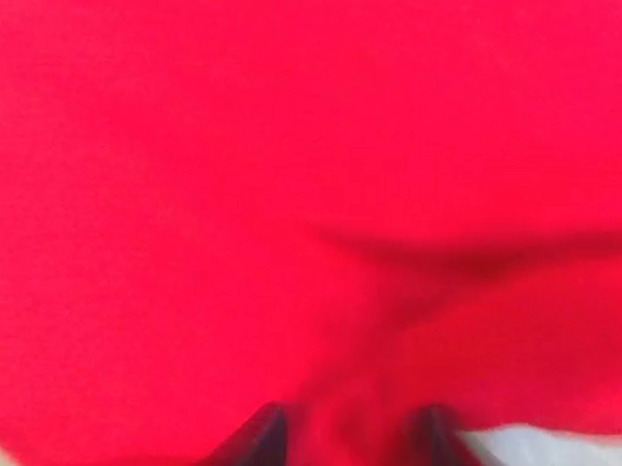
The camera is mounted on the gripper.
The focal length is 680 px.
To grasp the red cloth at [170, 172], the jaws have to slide left.
